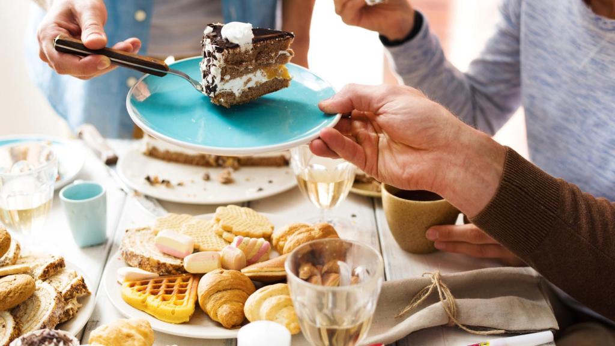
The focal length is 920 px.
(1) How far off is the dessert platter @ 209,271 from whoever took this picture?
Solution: The distance from the camera to the dessert platter @ 209,271 is 38 inches.
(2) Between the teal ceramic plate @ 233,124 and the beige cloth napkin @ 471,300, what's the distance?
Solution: Going straight from the teal ceramic plate @ 233,124 to the beige cloth napkin @ 471,300 covers 12 inches.
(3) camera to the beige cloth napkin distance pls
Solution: The z-distance from the camera to the beige cloth napkin is 37 inches.
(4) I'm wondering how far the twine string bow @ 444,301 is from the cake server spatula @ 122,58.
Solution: The Euclidean distance from the cake server spatula @ 122,58 to the twine string bow @ 444,301 measures 17 inches.
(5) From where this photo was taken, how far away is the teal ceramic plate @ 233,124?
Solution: In this image, the depth of the teal ceramic plate @ 233,124 is roughly 38 inches.
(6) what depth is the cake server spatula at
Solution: The distance from the camera to the cake server spatula comes out to 39 inches.
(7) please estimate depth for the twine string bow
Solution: From the lens, the twine string bow is about 36 inches away.
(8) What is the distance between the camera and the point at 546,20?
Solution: The range from the camera to the point at 546,20 is 46 inches.
